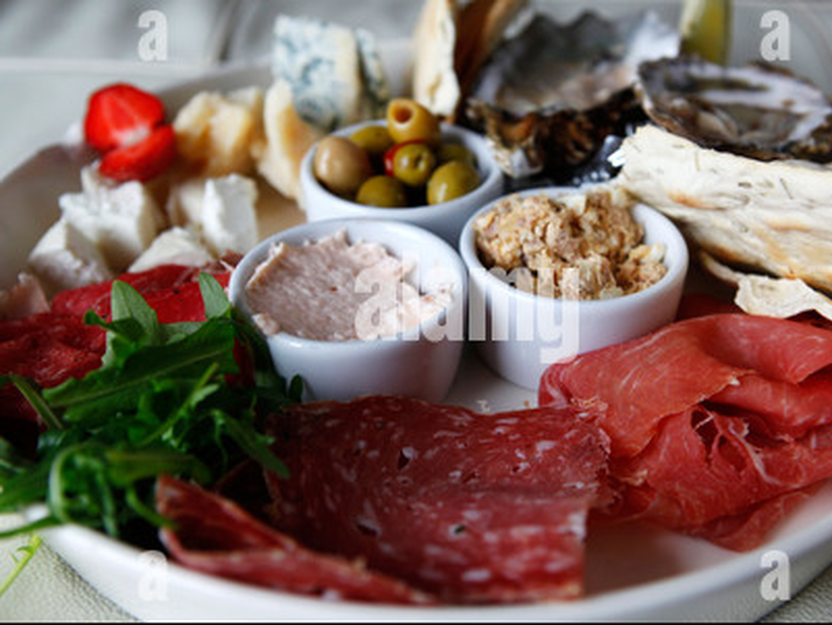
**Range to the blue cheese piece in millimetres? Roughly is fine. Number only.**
489

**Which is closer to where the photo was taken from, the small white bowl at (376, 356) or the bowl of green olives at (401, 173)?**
small white bowl

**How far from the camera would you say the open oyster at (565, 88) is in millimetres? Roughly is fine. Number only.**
510

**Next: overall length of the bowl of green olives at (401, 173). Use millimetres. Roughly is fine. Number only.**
70

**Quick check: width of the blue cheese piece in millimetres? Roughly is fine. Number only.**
52

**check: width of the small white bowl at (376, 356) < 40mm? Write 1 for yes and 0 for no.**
0

